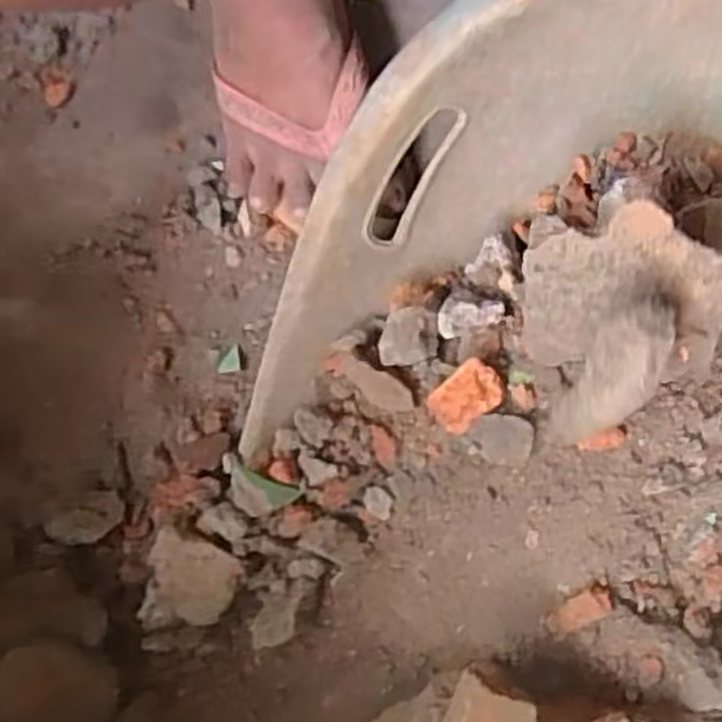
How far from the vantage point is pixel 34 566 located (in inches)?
21.56

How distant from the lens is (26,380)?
590 mm

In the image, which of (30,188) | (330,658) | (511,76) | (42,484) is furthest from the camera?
(30,188)

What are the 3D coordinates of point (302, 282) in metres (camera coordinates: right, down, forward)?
(-0.028, -0.044, 0.505)

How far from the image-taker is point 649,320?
0.372m

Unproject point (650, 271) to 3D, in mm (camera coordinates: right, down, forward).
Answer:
(138, -43, 402)

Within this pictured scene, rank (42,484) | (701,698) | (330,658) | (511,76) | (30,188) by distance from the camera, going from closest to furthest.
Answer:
(701,698), (511,76), (330,658), (42,484), (30,188)

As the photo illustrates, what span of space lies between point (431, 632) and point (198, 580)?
129 mm

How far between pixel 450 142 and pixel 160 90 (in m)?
0.222

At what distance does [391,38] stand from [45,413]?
1.040 ft

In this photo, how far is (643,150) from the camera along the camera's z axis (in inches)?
19.36

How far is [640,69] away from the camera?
1.513ft

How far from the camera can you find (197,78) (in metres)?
0.610

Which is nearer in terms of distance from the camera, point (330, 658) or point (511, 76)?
point (511, 76)

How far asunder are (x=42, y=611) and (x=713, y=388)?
0.369 m

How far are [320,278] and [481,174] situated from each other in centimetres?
10.8

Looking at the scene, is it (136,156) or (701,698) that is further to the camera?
(136,156)

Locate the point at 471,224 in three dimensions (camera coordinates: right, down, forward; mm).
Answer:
(68, -81, 519)

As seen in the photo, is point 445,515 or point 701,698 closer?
point 701,698

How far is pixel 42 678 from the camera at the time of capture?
19.67 inches

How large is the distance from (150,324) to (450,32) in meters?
0.262

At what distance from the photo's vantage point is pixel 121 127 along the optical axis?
61.7 cm

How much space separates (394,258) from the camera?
0.515 m
